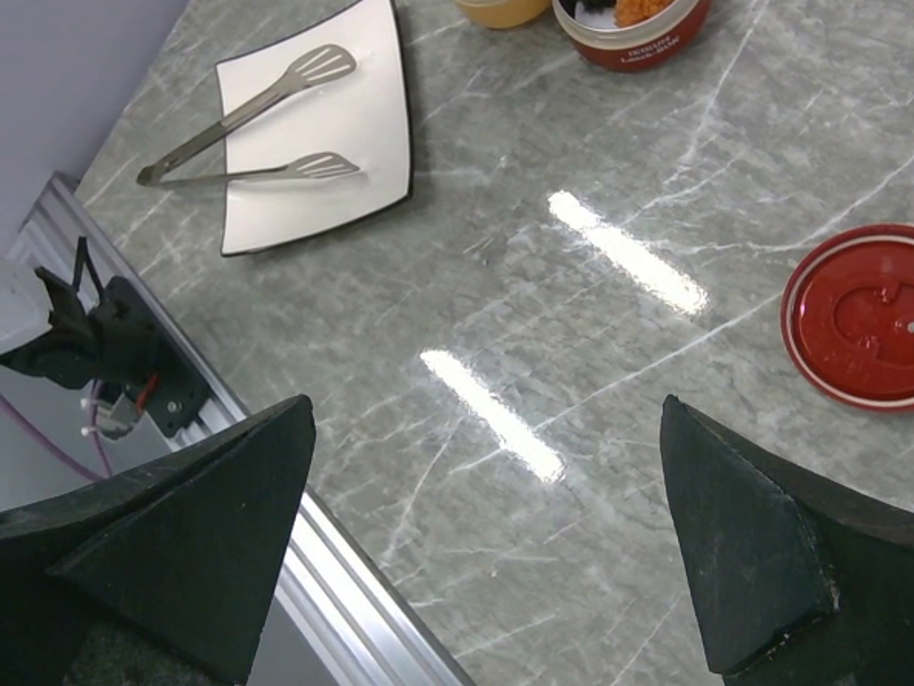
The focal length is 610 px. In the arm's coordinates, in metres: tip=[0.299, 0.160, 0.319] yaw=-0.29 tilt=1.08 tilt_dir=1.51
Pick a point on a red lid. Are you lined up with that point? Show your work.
Red lid: at (882, 306)
Spot straight below the gripper: (669, 425)
Offset right in the image ≈ 0.136 m
Offset up in the image ≈ 0.075 m
Image right, in the arm's axes = (cos(yaw), sin(yaw)) = (cos(-0.29), sin(-0.29)) = (0.958, -0.286)
Image up, in the arm's axes = (-sin(yaw), cos(yaw)) = (0.286, 0.958)
Move = offset right * image right + offset up * image up = 0.136 * (0.958, -0.286) + 0.075 * (0.286, 0.958) = (0.152, 0.033) m
Target = tip + move = (0.299, 0.160) + (0.152, 0.033) = (0.451, 0.193) m
Distance to move = sqrt(0.152^2 + 0.033^2) = 0.156 m
Lined up (within 0.02 m)? 0.156 >= 0.02, so no
